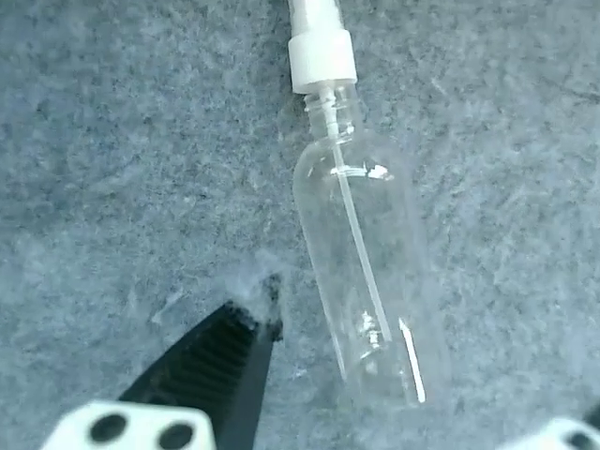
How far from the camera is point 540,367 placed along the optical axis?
0.657 ft

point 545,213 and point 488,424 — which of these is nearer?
point 545,213

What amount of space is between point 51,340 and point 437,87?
18.1 cm

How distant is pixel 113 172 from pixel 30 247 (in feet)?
0.138

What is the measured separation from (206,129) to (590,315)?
192mm

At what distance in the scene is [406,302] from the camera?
18.3 centimetres

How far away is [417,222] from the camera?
177 mm

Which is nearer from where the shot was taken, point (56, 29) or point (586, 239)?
point (56, 29)

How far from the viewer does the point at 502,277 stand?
187 mm

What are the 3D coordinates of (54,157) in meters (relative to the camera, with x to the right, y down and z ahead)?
(-0.088, -0.024, 0.153)

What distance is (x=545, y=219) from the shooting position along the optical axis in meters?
0.184

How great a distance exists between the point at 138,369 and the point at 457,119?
16.4 centimetres

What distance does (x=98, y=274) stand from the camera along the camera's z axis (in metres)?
0.164

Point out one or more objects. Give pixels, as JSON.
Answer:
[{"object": "clear plastic spray-topped bottle", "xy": [361, 272]}]

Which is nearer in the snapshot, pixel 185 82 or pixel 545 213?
pixel 185 82

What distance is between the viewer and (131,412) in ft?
0.229

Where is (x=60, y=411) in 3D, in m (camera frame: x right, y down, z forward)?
(-0.098, 0.076, 0.173)

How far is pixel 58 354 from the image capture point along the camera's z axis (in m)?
0.168
